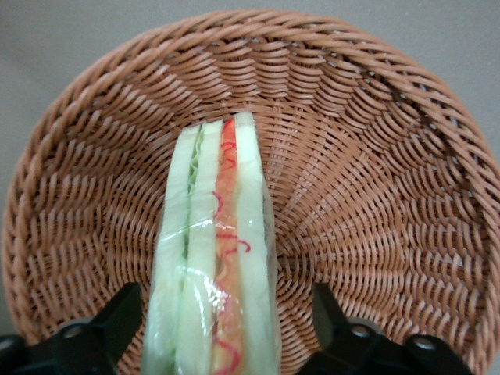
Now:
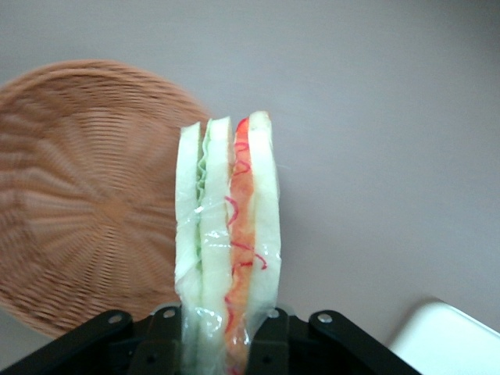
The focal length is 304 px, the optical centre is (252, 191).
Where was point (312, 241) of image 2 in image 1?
out of view
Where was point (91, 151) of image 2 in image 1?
hidden
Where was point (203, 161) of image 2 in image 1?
moved
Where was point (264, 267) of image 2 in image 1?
moved
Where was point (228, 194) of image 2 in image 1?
moved
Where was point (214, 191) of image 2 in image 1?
moved
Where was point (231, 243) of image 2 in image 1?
moved
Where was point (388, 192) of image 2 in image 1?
out of view
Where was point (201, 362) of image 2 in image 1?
moved
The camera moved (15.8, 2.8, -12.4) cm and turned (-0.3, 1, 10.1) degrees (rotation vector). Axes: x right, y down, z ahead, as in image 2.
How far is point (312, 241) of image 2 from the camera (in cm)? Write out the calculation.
Match in image 1: out of view, so can't triangulate
Depth ≈ 36.2 cm
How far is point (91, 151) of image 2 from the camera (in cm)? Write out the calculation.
Match in image 1: hidden, so can't triangulate
Depth ≈ 32.9 cm
